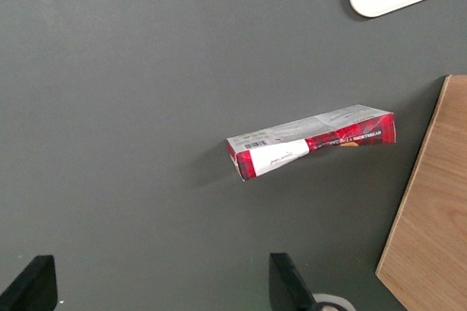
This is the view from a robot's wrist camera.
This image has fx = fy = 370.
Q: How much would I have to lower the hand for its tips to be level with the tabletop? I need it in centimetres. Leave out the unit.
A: 40.3
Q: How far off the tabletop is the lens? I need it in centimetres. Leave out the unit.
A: 55.0
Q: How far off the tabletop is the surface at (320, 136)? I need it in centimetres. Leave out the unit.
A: 9.8
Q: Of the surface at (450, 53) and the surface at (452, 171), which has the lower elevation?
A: surface at (450, 53)
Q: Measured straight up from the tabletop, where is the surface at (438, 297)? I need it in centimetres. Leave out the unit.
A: 14.4
